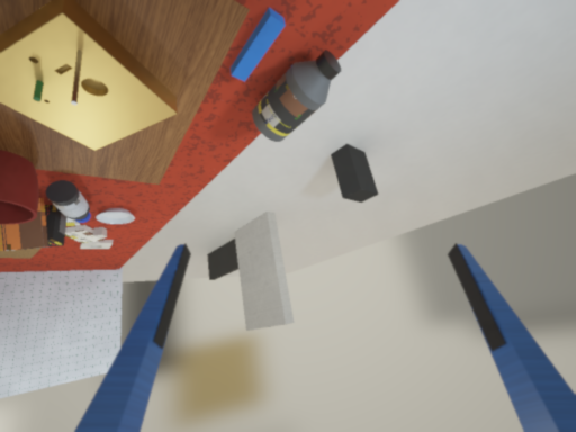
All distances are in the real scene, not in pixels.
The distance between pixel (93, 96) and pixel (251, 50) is 182 mm.
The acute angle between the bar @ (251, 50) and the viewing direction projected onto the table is 43 deg.
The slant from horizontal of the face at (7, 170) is 82 deg.
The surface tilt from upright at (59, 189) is 0 deg.
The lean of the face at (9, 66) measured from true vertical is 90 deg.
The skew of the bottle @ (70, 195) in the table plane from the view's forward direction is 24 deg.
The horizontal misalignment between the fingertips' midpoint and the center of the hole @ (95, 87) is 217 mm.
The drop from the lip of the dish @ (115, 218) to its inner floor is 10 mm.
